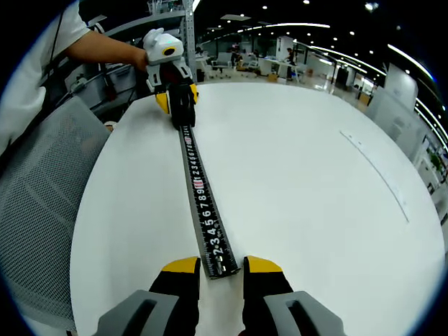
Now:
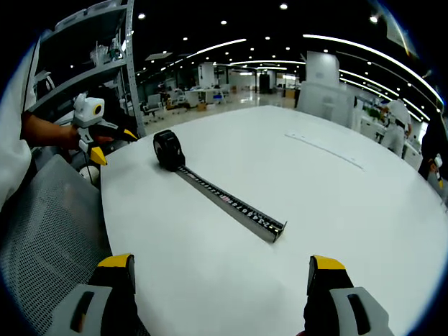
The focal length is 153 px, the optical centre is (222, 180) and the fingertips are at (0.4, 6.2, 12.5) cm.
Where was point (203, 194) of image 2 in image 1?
[183, 167]
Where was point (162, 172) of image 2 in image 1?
[168, 127]
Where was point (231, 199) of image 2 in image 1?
[205, 189]
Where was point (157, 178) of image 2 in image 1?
[161, 132]
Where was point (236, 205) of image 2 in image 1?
[203, 200]
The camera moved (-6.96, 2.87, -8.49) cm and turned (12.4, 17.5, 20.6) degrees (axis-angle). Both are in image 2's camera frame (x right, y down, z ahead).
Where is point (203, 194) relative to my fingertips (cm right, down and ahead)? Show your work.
Same point in image 1: (183, 167)
Lens distortion: small
Without the rotation = (183, 167) rotated by (-12.4, -17.5, -20.6) degrees = (131, 227)
Parallax in x = 131 - 203 = -72 px
Pixels from centre = 131 - 222 = -91 px
Depth = (focal length * move right - pixels from centre * move ahead) / parallax = (153 * (-6.96) - (-91) * (-8.49)) / (-72) = (-1064.88 - 772.59) / (-72) = -1837.47 / (-72) = 25.5 cm
Right of the camera = (x - centre x) * depth / focal length = (203 - 222) * 25.5 / 153 = -3.2 cm
Down from the camera = (y - centre y) * depth / focal length = (194 - 180) * 25.5 / 153 = 2.3 cm
Offset = (right, down, depth) - fingertips = (-3.2, 2.3, 25.5) - (0.4, 6.2, 12.5) = (-3.6, -3.9, 13.0) cm
Between the fingers? no
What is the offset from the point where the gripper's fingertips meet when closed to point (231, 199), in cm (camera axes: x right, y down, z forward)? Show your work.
Same point in image 1: (205, 189)
Lens distortion: small
Without the rotation = (205, 189) rotated by (-12.4, -17.5, -20.6) degrees = (165, 240)
Parallax in x = 165 - 231 = -66 px
Pixels from centre = 165 - 222 = -57 px
Depth = (focal length * move right - pixels from centre * move ahead) / parallax = (153 * (-6.96) - (-57) * (-8.49)) / (-66) = (-1064.88 - 483.93) / (-66) = -1548.81 / (-66) = 23.5 cm
Right of the camera = (x - centre x) * depth / focal length = (231 - 222) * 23.5 / 153 = 1.4 cm
Down from the camera = (y - centre y) * depth / focal length = (199 - 180) * 23.5 / 153 = 2.9 cm
Offset = (right, down, depth) - fingertips = (1.4, 2.9, 23.5) - (0.4, 6.2, 12.5) = (1.0, -3.3, 11.0) cm
Between the fingers? no
